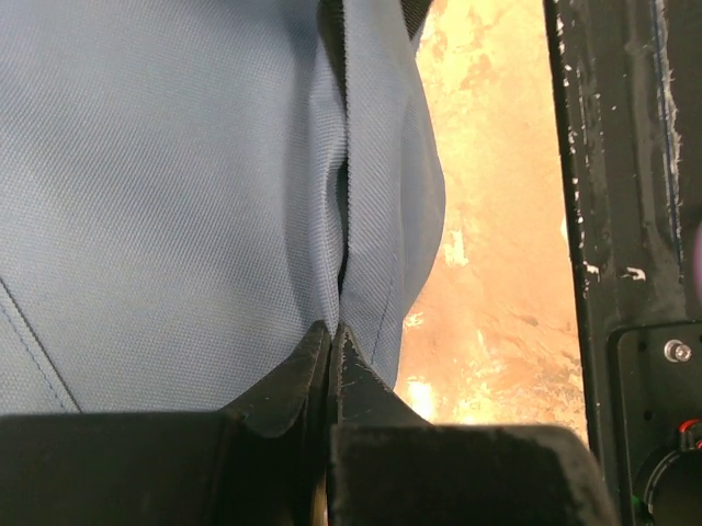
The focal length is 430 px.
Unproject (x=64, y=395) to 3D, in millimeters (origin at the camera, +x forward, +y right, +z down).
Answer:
(135, -94, 41)

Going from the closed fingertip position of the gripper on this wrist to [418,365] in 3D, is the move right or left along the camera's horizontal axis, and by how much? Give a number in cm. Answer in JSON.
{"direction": "right", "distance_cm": 4.3}

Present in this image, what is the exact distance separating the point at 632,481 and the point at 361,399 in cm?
24.6

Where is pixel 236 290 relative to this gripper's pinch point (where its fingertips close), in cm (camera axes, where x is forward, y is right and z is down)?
(0.6, -3.6, -1.6)

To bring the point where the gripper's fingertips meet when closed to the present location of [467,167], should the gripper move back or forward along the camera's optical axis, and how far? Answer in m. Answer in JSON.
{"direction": "forward", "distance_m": 0.099}

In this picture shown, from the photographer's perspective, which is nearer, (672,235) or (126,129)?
(126,129)

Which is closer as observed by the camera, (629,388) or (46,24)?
(46,24)

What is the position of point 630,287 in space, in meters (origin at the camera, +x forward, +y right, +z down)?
(0.254, 0.163, 0.013)

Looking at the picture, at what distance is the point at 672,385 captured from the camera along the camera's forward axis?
0.251m

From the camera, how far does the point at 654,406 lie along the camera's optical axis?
25.0 cm

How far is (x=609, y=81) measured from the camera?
254 millimetres

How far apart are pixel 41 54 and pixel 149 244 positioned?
70mm

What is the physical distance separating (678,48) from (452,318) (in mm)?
213

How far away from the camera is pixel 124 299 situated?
0.466 ft

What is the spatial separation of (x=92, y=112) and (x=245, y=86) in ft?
0.173

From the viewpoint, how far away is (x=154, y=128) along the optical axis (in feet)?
0.486

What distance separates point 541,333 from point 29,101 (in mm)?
260

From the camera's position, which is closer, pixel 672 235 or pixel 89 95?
pixel 89 95

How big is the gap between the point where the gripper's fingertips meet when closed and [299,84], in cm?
9.7

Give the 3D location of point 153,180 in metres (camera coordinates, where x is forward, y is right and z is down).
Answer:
(0.147, -0.071, -0.030)

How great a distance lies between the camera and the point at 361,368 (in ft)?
0.337

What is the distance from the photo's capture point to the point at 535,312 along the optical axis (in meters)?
0.251

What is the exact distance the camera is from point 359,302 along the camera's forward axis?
142 millimetres

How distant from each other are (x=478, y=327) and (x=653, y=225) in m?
0.124

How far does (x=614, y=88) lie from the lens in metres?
0.254
